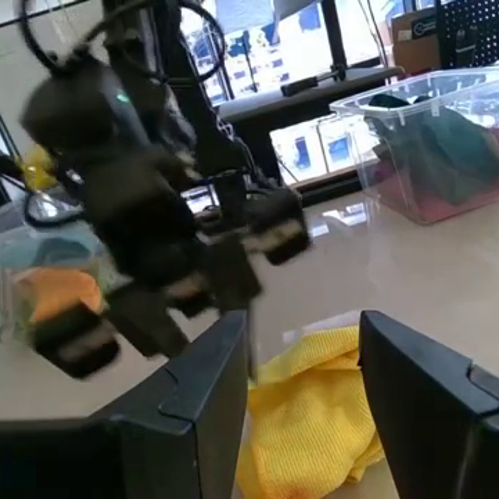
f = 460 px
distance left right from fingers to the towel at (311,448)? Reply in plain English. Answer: 0.013m right, roughly.
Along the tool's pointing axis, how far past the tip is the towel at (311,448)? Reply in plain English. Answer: About 0.093m.
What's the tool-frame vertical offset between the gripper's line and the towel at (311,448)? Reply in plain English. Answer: I'd say 0.127m down.
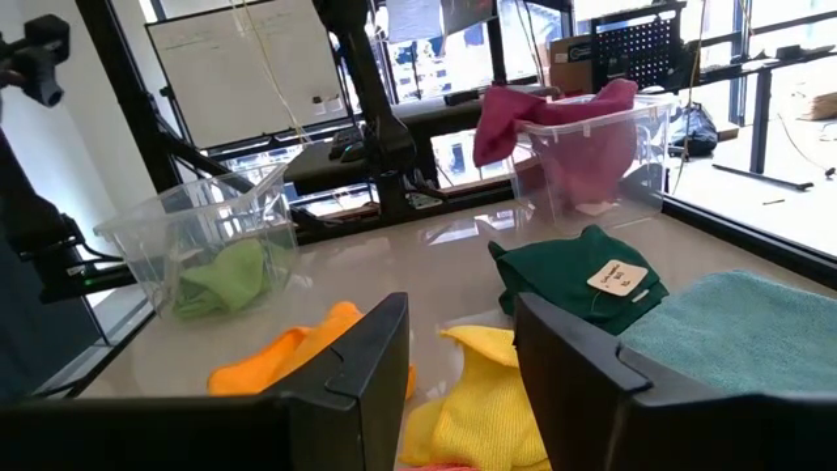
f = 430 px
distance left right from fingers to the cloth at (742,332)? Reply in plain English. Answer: 0.212m right, roughly.
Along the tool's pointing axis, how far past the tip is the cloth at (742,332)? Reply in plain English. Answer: About 0.161m.
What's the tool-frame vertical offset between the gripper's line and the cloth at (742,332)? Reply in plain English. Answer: I'd say 0.112m down.
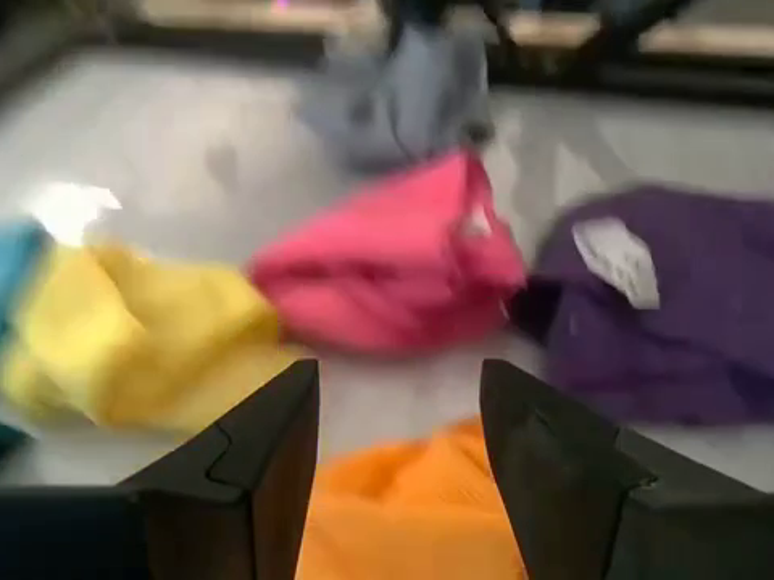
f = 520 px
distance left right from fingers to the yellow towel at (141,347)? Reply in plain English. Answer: 0.100m left, roughly.
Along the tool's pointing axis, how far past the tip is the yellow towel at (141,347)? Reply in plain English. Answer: About 0.097m.
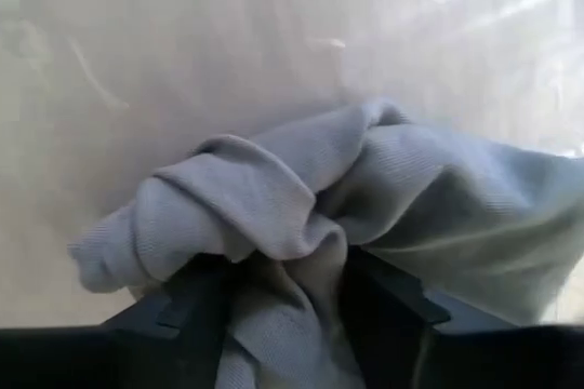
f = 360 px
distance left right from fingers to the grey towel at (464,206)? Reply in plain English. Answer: 0.037m right, roughly.
